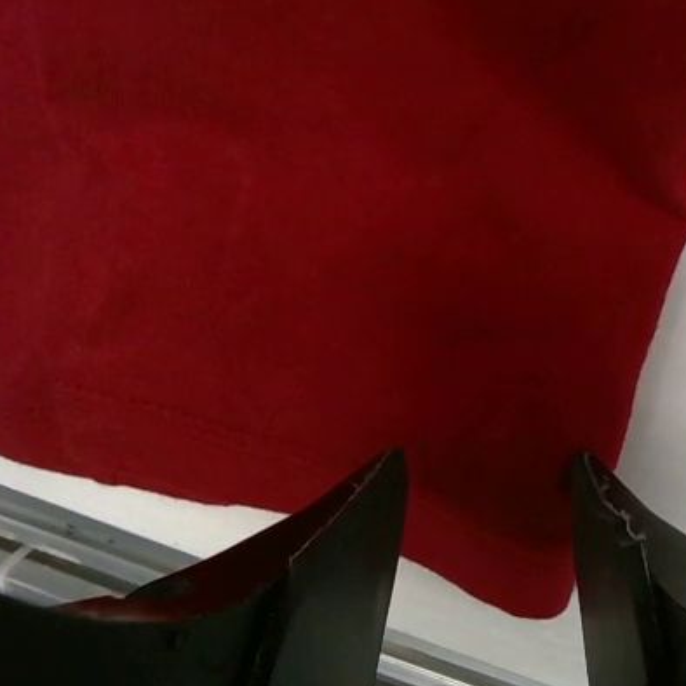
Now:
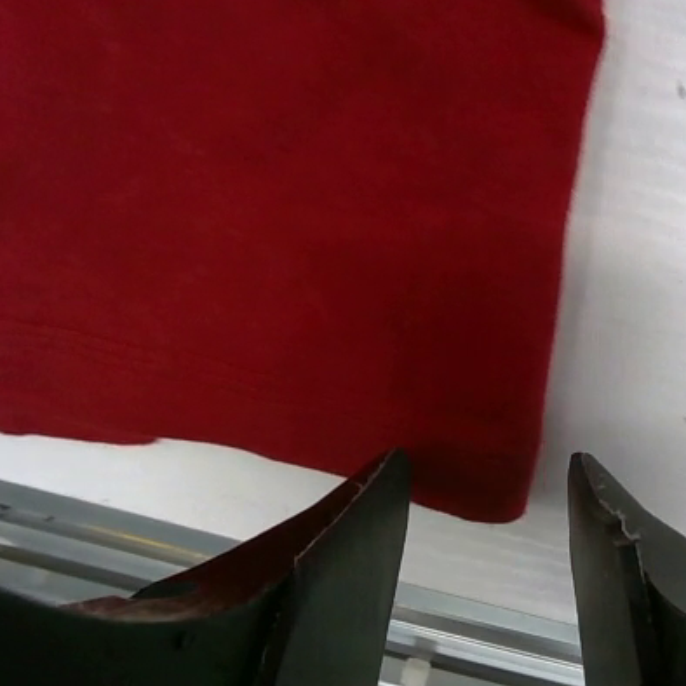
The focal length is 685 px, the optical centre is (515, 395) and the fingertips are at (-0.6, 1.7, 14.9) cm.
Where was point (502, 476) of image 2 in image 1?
[546, 576]
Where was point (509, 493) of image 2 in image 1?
[550, 594]
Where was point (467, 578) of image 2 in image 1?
[502, 652]
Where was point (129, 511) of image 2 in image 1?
[194, 553]
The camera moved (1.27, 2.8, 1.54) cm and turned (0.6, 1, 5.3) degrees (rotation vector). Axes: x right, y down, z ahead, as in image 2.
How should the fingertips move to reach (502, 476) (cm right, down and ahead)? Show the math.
Same point in image 1: (546, 576)
Lens distortion: small
With the camera's turn undone = (546, 576) rotated by (-0.6, -1, -5.3) degrees = (551, 580)
Disparity in y = 580 − 476 = 104 px
Pixels from centre = 580 − 395 = 185 px
Depth = (focal length × move down − pixels from centre × move ahead) / disparity = (685 × 2.8 − 185 × 1.54) / 104 = (1918 − 284.9) / 104 = 1633.1 / 104 = 15.7 cm
Right of the camera = (x − centre x) × depth / focal length = (502 − 515) × 15.7 / 685 = -0.3 cm
Down from the camera = (y − centre y) × depth / focal length = (476 − 395) × 15.7 / 685 = 1.9 cm
Offset = (right, down, depth) − fingertips = (-0.3, 1.9, 15.7) − (-0.6, 1.7, 14.9) = (0.3, 0.2, 0.8) cm
Between the fingers? yes
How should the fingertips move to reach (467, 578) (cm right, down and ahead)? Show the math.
Same point in image 1: (502, 652)
Lens distortion: small
With the camera's turn undone = (502, 652) rotated by (-0.6, -1, -5.3) degrees = (514, 661)
Disparity in y = 661 − 578 = 83 px
Pixels from centre = 661 − 395 = 266 px
Depth = (focal length × move down − pixels from centre × move ahead) / disparity = (685 × 2.8 − 266 × 1.54) / 83 = (1918 − 409.64) / 83 = 1508.36 / 83 = 18.2 cm
Right of the camera = (x − centre x) × depth / focal length = (467 − 515) × 18.2 / 685 = -1.3 cm
Down from the camera = (y − centre y) × depth / focal length = (578 − 395) × 18.2 / 685 = 4.9 cm
Offset = (right, down, depth) − fingertips = (-1.3, 4.9, 18.2) − (-0.6, 1.7, 14.9) = (-0.7, 3.2, 3.3) cm
Between the fingers? no
